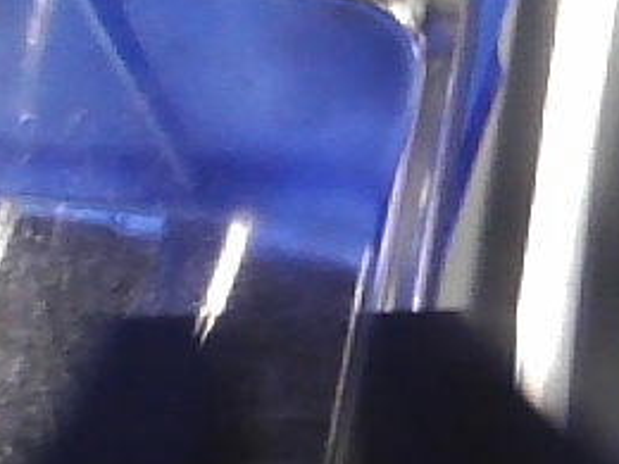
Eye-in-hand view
Input: Pixel [205, 8]: more than 50cm from the lens or not?
Output: no
Input: Pixel [358, 186]: more than 30cm from the lens or not?
Output: no
Input: Pixel [329, 63]: more than 10cm from the lens or not?
Output: yes
Input: Pixel [241, 108]: more than 40cm from the lens or not?
Output: no
Input: Pixel [415, 398]: more than 20cm from the lens or not?
Output: no
Input: Pixel [384, 58]: more than 10cm from the lens or not?
Output: yes
Input: camera to pixel [436, 431] distance pls
I need it in centimetres.
Output: 9.7
Input: I'm wondering how far pixel [358, 186] is from pixel [329, 63]. I need it in centimetres.
Output: 2.8
